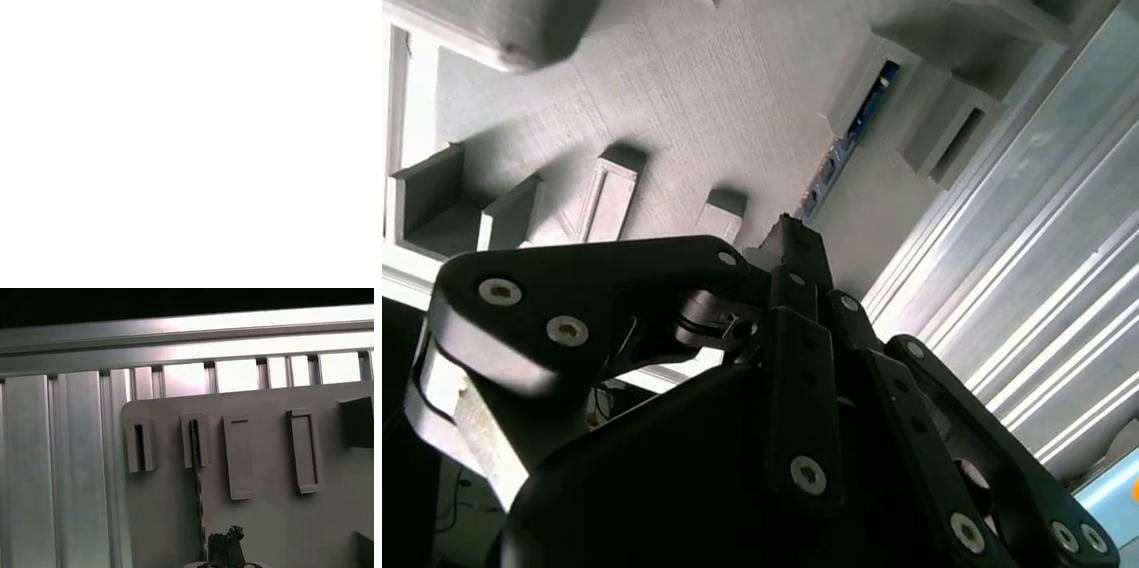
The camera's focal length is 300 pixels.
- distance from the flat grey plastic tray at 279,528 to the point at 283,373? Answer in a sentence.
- As the crow flies, the flat grey plastic tray at 279,528 to the point at 283,373 is 11.4cm.
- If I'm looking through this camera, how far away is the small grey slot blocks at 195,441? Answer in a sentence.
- Along the camera's viewing axis, the small grey slot blocks at 195,441 are 19.5cm out.
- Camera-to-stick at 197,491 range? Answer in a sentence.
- Relative to the camera, the stick at 197,491 sits at a depth of 21.3cm.
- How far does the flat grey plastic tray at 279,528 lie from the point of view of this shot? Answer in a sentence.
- The flat grey plastic tray at 279,528 has a depth from the camera of 21.5cm.
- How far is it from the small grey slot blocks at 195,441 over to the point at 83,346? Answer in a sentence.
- The distance of the small grey slot blocks at 195,441 from the point at 83,346 is about 11.6cm.
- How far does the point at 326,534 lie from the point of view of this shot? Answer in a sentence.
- Along the camera's viewing axis, the point at 326,534 is 21.3cm out.
